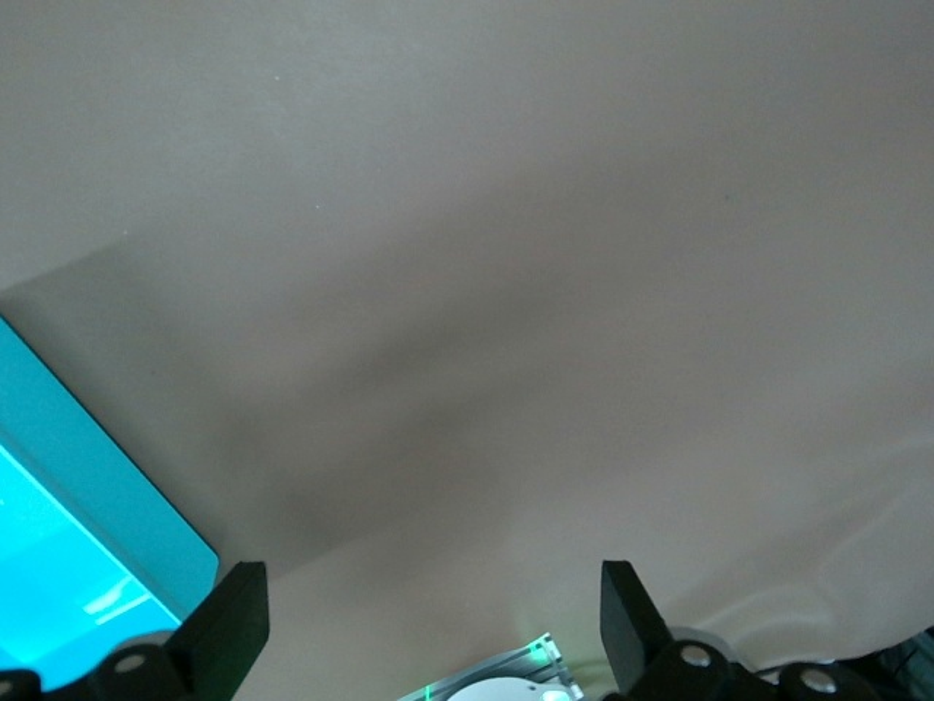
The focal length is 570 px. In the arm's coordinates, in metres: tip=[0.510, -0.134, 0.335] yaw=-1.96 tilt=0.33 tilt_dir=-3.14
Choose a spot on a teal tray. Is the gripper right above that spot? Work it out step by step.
Teal tray: at (66, 511)
Where the gripper would land: (405, 280)
Offset right in the picture ~ -0.251 m
Offset up in the picture ~ -0.126 m
Picture right, in the arm's axes = (cos(yaw), sin(yaw)) = (cos(-1.96), sin(-1.96)) = (-0.379, -0.925)
Picture up, in the arm's axes = (-sin(yaw), cos(yaw)) = (0.925, -0.379)
Move = offset right * picture right + offset up * picture up = -0.251 * (-0.379, -0.925) + (-0.126) * (0.925, -0.379) = (-0.021, 0.280) m
New position = tip + move = (0.510, -0.134) + (-0.021, 0.280) = (0.489, 0.146) m
Distance to move = sqrt((-0.021)**2 + 0.280**2) = 0.281 m
Lined up (within 0.02 m)? 0.281 >= 0.02, so no
